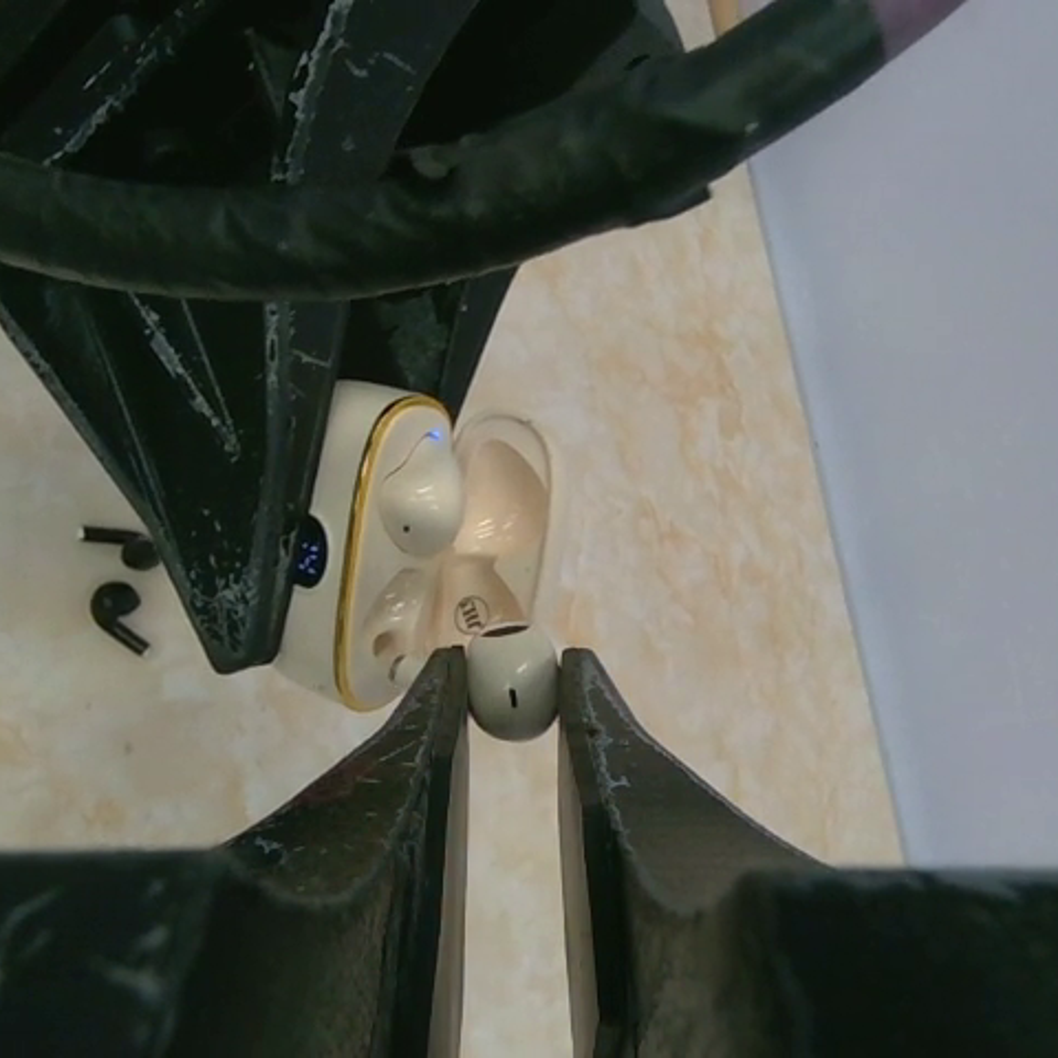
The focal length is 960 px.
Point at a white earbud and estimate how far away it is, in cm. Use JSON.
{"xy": [508, 651], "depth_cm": 14.2}
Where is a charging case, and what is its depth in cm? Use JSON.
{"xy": [384, 605], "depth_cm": 15.3}
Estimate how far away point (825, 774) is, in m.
0.63
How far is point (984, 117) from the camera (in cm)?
58.6
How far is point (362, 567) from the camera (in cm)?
14.9
